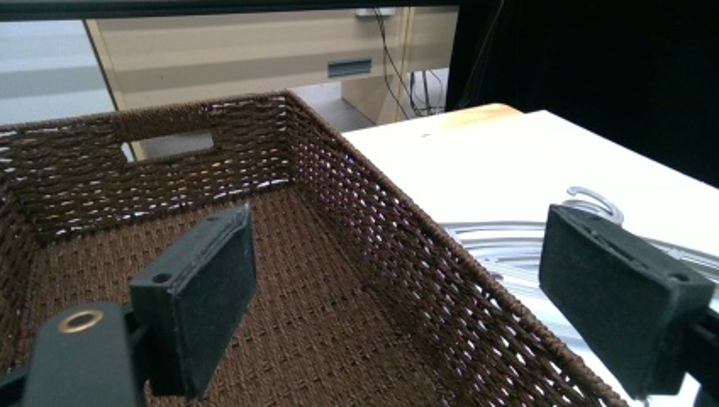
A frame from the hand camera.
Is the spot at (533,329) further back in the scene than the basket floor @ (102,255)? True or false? False.
